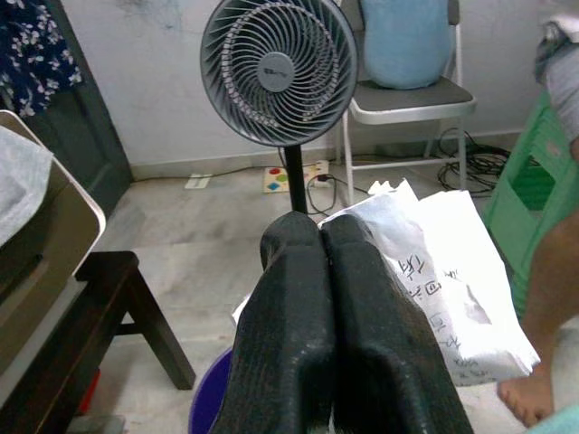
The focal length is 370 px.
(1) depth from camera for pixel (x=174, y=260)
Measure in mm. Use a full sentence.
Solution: The camera sees pixel (x=174, y=260) at a depth of 1220 millimeters.
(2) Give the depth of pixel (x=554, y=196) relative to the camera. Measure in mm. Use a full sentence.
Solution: Relative to the camera, pixel (x=554, y=196) sits at a depth of 791 millimeters.
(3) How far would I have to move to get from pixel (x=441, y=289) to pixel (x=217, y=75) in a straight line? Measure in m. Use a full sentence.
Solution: As the crow flies, pixel (x=441, y=289) to pixel (x=217, y=75) is 0.592 meters.
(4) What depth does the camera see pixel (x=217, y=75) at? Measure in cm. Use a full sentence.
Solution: Pixel (x=217, y=75) appears at a camera distance of 60.8 centimeters.
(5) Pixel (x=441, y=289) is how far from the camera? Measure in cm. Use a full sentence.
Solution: The camera sees pixel (x=441, y=289) at a depth of 9.6 centimeters.
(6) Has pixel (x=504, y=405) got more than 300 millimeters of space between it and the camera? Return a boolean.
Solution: True
